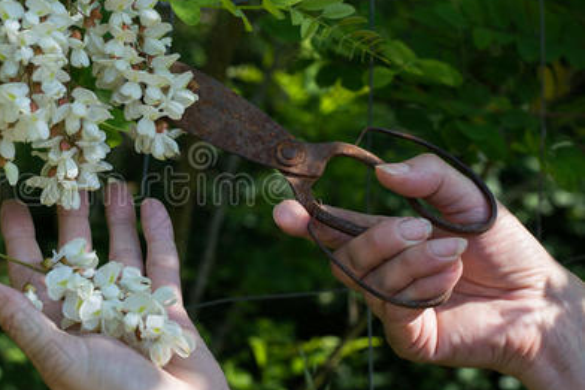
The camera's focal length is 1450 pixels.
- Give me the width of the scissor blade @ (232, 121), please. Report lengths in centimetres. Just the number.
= 3.2
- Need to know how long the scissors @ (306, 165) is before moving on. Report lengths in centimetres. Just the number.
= 20.5
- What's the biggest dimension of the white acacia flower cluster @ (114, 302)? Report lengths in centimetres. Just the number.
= 9.4
